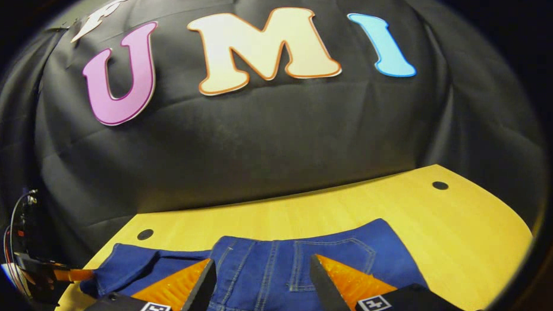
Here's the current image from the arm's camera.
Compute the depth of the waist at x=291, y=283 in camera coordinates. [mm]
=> about 194 millimeters
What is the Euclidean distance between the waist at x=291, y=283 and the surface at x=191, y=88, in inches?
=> about 19.5 inches
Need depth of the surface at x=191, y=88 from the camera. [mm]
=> about 412 millimeters
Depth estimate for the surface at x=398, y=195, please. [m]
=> about 0.435 meters
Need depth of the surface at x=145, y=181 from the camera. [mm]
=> about 471 millimeters
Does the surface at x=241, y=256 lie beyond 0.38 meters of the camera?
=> no
